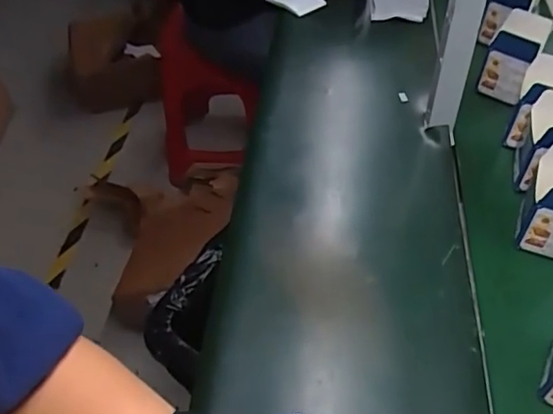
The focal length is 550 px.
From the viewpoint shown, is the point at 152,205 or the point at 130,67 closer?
the point at 152,205

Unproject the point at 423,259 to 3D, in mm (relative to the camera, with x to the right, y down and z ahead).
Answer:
(186, 67, 686)

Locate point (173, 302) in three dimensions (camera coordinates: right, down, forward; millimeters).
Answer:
(-159, 151, 904)

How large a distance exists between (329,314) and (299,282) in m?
0.055

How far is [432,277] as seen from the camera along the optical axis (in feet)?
2.197

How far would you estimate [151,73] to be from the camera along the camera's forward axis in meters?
1.897

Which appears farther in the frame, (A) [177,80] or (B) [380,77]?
(A) [177,80]

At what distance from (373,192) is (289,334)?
245 mm

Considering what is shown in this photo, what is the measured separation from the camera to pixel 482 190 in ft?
2.580

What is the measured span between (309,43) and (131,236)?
2.509ft

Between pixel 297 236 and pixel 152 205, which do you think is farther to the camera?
pixel 152 205

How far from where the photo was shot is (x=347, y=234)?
733 millimetres

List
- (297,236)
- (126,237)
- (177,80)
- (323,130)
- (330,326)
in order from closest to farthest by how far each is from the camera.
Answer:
(330,326) → (297,236) → (323,130) → (126,237) → (177,80)

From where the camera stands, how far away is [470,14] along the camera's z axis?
67.6cm

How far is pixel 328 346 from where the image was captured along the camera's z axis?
638mm

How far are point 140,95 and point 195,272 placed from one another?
119.6 centimetres

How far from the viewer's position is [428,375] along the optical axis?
60.3 cm

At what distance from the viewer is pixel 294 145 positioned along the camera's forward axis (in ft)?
2.678

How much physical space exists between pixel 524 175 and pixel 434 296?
0.732 feet

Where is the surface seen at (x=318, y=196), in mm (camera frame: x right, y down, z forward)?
(59, -15, 772)

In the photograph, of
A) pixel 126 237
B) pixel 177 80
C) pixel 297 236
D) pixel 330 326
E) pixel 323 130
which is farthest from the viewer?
pixel 177 80

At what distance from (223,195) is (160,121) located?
52.1 cm

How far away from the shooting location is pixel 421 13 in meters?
0.997
